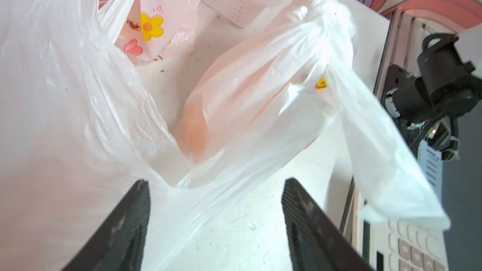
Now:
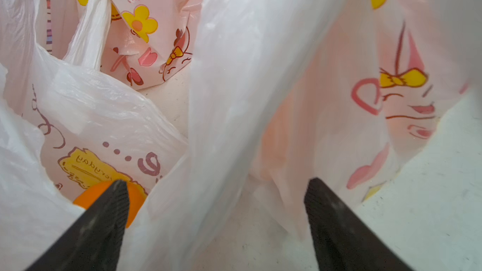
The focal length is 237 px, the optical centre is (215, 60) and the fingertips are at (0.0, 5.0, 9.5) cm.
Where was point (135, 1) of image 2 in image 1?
[157, 12]
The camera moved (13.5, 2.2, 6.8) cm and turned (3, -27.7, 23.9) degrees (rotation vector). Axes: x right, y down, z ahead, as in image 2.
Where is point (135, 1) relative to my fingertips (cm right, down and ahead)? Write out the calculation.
Same point in image 1: (157, 12)
Lens distortion: small
Corrected for the turn = (157, 12) rotated by (-3, 27.7, -23.9) degrees = (259, 29)
Disparity in x = 259 - 135 = 124 px
Pixels from centre = 259 - 215 = 44 px
Depth = (focal length · move right - pixels from centre · move ahead) / disparity = (237 · 13.5 - 44 · 6.8) / 124 = (3199.5 - 299.2) / 124 = 2900.3 / 124 = 23.4 cm
Right of the camera ≈ -7.9 cm
Down from the camera ≈ -5.4 cm
From the fingertips = (right, down, depth) - fingertips = (-7.9, -5.4, 23.4) - (0.0, 5.0, 9.5) = (-7.9, -10.4, 13.9) cm
If I closed now, would that point be between the fingertips? no
